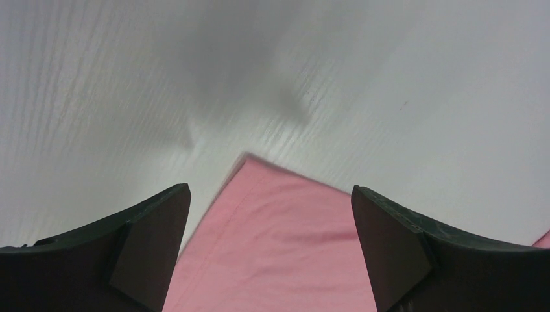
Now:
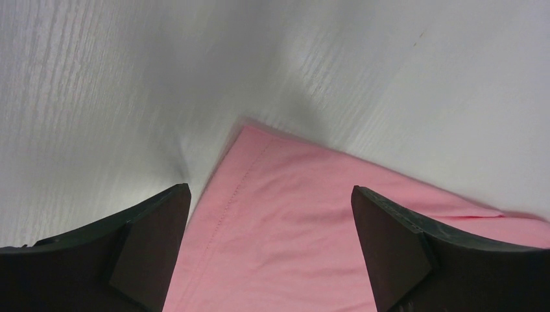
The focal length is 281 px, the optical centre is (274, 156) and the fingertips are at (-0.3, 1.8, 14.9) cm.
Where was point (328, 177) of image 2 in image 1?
[314, 204]
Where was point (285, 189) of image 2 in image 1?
[276, 212]
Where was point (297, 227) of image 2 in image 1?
[284, 245]
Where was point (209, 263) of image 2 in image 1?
[206, 272]
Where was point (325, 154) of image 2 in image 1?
[314, 186]
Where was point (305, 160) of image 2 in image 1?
[296, 189]
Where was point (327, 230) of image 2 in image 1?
[310, 249]
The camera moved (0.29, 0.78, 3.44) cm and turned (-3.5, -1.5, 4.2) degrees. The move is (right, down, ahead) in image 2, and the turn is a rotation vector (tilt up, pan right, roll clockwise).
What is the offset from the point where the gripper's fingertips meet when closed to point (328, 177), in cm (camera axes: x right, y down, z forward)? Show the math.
In image 1: (314, 204)
Lens distortion: small
Without the rotation = (314, 204) rotated by (3.5, 1.5, -4.2) degrees = (324, 183)
Shift in y = 183 - 177 = 6 px, too small to triangulate
Depth by eye: about 17.9 cm
Right of the camera = (x - centre x) * depth / focal length = (328 - 274) * 17.9 / 281 = 3.4 cm
Down from the camera = (y - centre y) * depth / focal length = (177 - 156) * 17.9 / 281 = 1.3 cm
From the fingertips = (right, down, depth) - fingertips = (3.4, 1.3, 17.9) - (-0.3, 1.8, 14.9) = (3.7, -0.5, 3.0) cm
Would closing now pinch that exact spot? no
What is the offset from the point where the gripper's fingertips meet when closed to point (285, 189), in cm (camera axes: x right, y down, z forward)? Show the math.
In image 1: (276, 212)
Lens distortion: small
Without the rotation = (276, 212) rotated by (3.5, 1.5, -4.2) degrees = (287, 194)
Shift in y = 194 - 189 = 5 px, too small to triangulate
Depth by eye: about 17.6 cm
Right of the camera = (x - centre x) * depth / focal length = (285 - 274) * 17.6 / 281 = 0.7 cm
Down from the camera = (y - centre y) * depth / focal length = (189 - 156) * 17.6 / 281 = 2.1 cm
From the fingertips = (right, down, depth) - fingertips = (0.7, 2.1, 17.6) - (-0.3, 1.8, 14.9) = (1.0, 0.3, 2.7) cm
Would closing now pinch that exact spot? no
